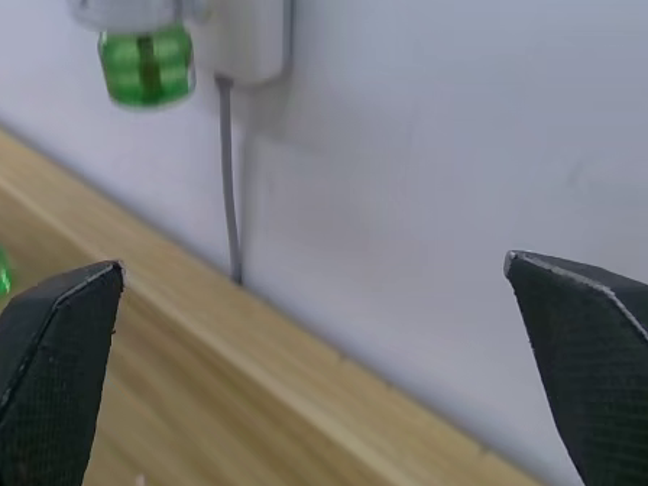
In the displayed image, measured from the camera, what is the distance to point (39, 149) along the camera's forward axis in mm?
580

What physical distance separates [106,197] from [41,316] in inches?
18.66

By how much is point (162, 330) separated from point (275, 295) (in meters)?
0.093

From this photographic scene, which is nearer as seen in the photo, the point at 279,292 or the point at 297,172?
the point at 297,172

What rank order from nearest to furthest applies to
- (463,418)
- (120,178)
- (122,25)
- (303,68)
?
(122,25) < (303,68) < (463,418) < (120,178)

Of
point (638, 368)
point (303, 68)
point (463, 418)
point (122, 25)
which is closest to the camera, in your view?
point (638, 368)

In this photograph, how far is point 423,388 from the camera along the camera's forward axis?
384 mm

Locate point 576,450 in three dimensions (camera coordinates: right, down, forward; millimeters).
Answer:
(37, 30, 87)

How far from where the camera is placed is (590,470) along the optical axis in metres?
0.084

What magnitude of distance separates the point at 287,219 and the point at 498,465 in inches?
7.52

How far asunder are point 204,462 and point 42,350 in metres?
0.265

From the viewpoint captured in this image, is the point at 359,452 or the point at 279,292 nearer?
the point at 359,452

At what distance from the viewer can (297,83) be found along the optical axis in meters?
0.303

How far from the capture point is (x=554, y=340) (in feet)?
0.306

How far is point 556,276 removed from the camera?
9.3 cm

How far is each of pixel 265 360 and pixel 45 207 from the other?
0.252 meters

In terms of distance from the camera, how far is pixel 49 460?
0.069 m

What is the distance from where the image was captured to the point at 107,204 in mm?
474

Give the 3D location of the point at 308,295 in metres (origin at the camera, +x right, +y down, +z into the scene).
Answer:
(-0.011, 0.038, 0.408)

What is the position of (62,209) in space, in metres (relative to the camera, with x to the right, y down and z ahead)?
(-0.226, -0.029, 0.467)

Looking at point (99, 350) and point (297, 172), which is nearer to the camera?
point (99, 350)

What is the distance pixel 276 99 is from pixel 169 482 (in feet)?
0.716

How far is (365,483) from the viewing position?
309 millimetres
